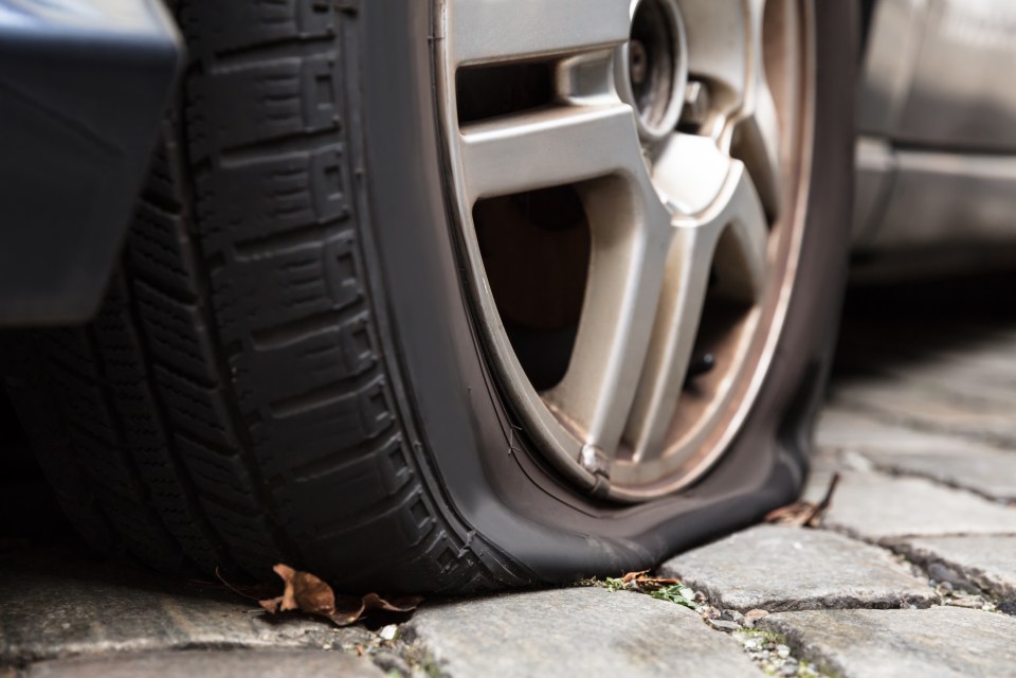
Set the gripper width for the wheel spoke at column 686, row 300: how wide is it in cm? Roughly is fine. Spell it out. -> four centimetres
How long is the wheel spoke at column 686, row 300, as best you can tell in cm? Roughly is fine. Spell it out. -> fifteen centimetres
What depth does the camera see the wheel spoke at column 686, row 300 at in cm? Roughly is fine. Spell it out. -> eighty-four centimetres
